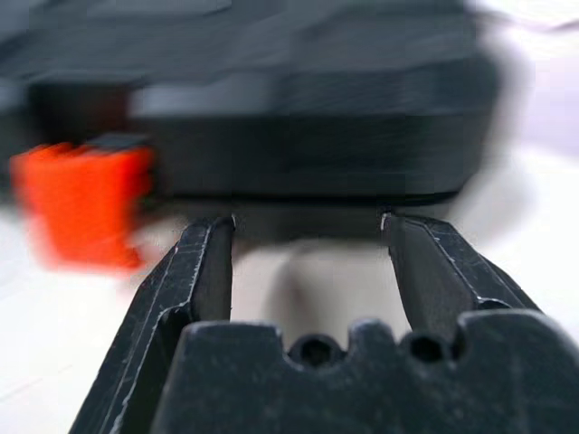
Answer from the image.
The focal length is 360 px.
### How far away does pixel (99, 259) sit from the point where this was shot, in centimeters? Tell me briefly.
Along the camera's viewing axis, pixel (99, 259) is 9.0cm out.

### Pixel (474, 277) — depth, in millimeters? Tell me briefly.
Pixel (474, 277) has a depth from the camera of 65mm.

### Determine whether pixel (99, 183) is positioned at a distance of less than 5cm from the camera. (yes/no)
no

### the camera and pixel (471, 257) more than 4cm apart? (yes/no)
yes

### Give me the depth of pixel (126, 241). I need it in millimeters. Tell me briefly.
The distance between the lens and pixel (126, 241) is 89mm.

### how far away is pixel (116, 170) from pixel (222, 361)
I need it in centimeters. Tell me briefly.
From pixel (222, 361) to pixel (116, 170) it is 5.4cm.

